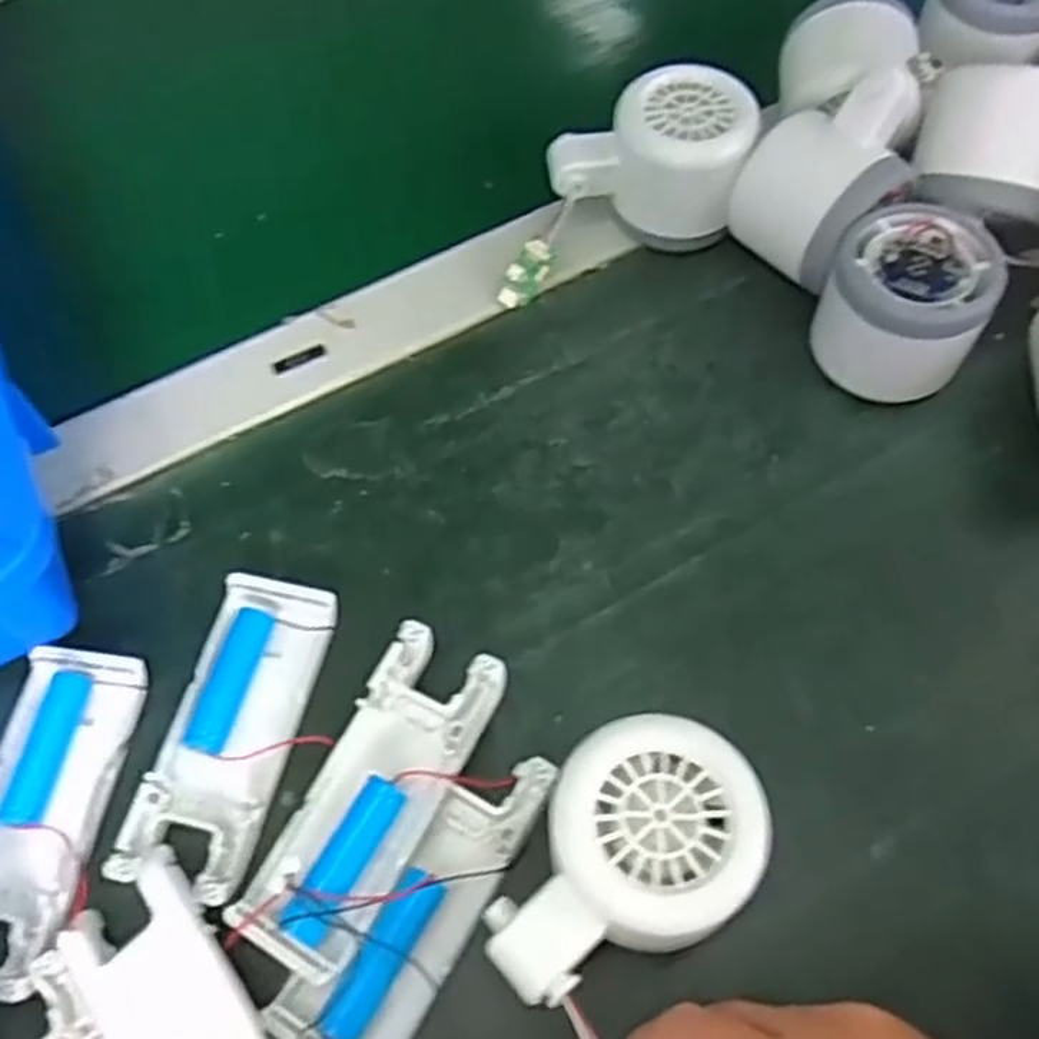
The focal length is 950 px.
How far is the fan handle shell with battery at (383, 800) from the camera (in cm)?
29.6
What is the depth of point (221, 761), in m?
0.31
